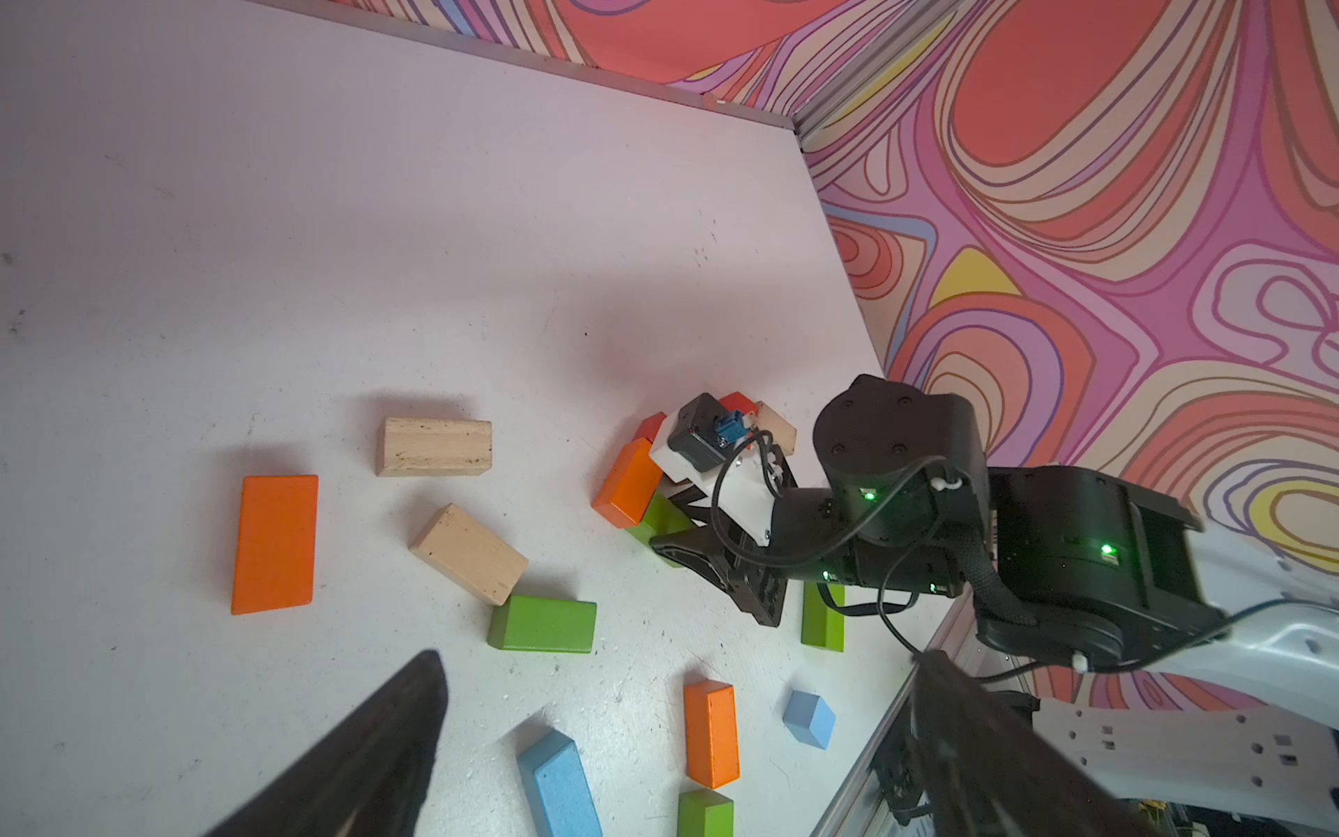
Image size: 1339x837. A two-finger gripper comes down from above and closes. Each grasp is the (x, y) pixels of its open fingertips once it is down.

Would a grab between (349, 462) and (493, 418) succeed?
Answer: Yes

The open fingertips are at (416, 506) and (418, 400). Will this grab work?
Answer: Yes

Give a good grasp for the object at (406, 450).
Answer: [[430, 495], [432, 410]]

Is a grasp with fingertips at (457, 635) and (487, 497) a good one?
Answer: Yes

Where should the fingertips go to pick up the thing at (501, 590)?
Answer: [[464, 663], [511, 525]]

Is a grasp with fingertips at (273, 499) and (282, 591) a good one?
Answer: No

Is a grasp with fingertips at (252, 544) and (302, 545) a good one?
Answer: No

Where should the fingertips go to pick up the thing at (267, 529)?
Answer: [[210, 551], [339, 538]]

